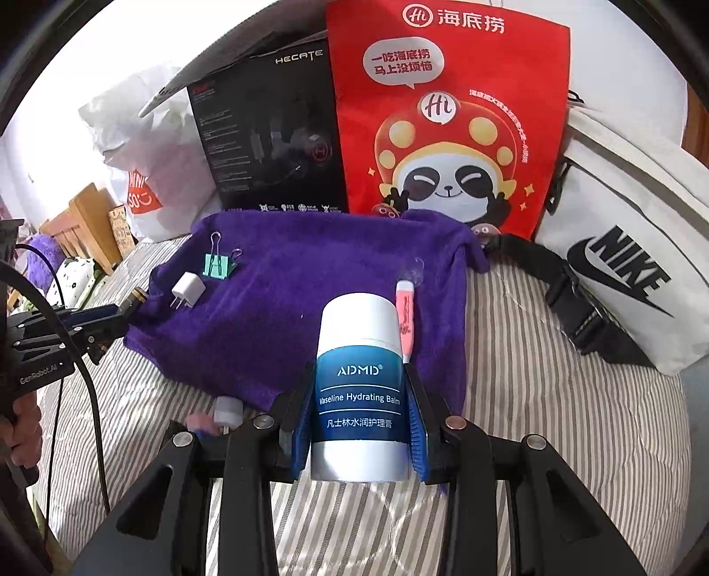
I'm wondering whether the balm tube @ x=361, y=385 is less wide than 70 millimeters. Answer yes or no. yes
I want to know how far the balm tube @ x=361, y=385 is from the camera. The balm tube @ x=361, y=385 sits about 0.088 meters away.
